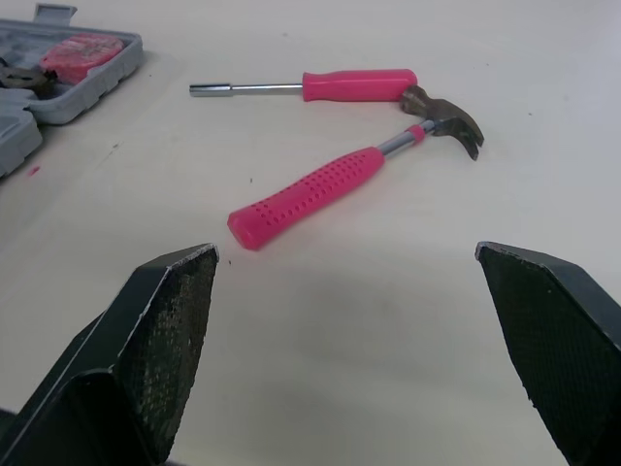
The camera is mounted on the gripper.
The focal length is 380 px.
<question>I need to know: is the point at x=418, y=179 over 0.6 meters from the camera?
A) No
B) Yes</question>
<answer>A) No</answer>
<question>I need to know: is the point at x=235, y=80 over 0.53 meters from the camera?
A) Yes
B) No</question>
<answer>B) No</answer>
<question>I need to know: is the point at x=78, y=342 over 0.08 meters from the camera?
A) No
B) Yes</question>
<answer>A) No</answer>
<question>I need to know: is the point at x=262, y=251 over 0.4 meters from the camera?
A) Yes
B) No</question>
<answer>B) No</answer>
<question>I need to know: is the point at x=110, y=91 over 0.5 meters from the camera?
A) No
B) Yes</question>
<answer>A) No</answer>
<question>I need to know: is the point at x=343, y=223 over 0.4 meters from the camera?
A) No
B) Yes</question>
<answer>A) No</answer>
